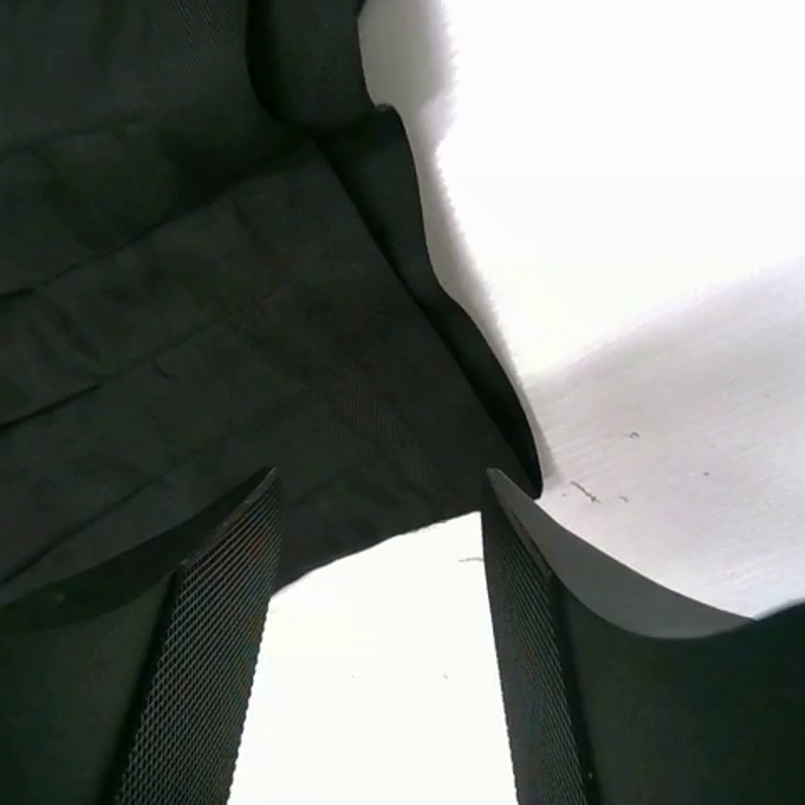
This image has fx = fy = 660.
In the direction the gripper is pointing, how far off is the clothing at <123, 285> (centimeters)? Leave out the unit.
13.3
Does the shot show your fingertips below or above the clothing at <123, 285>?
below
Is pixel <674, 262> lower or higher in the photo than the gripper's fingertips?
higher
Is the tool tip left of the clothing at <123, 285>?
no
